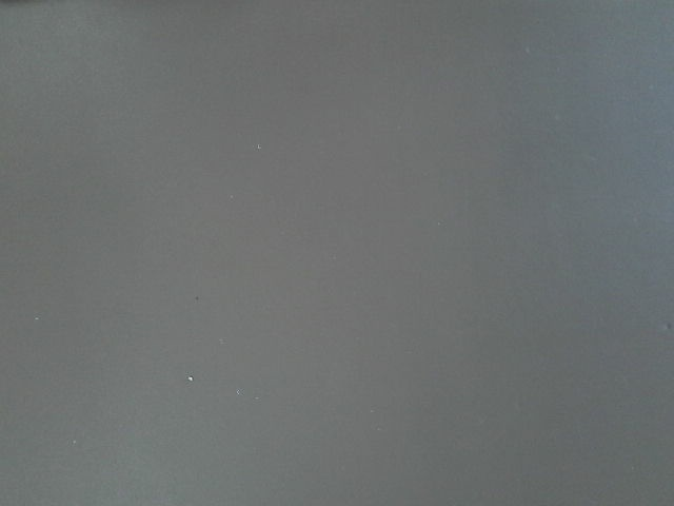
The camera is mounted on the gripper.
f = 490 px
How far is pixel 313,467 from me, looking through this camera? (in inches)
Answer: 14
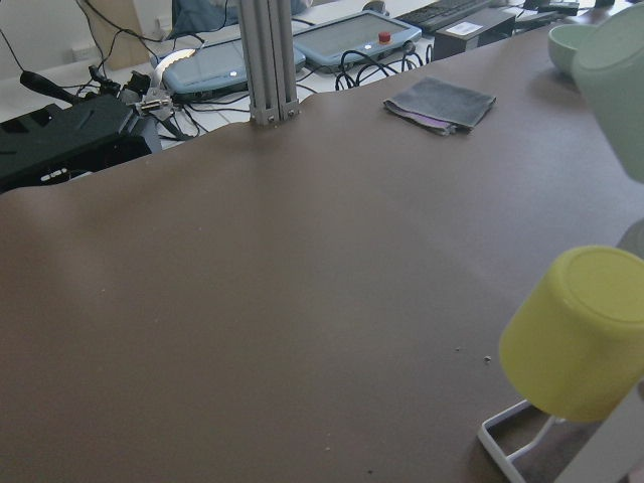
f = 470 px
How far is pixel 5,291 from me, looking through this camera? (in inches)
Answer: 18
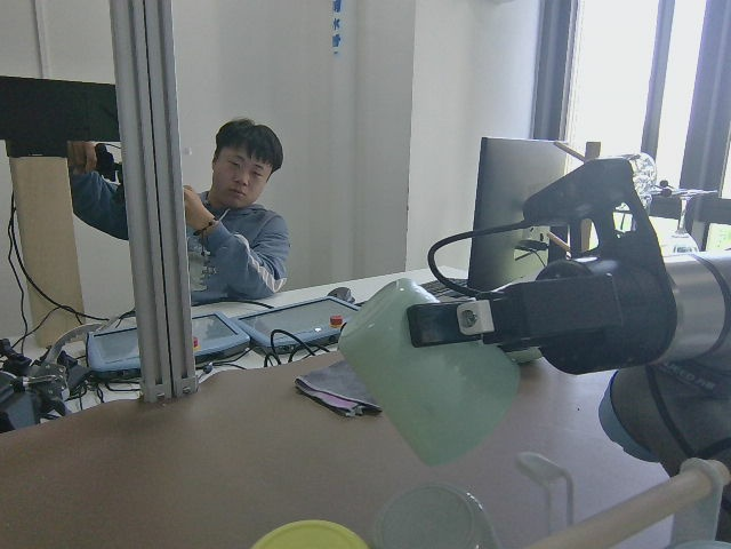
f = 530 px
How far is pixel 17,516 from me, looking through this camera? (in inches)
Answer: 18
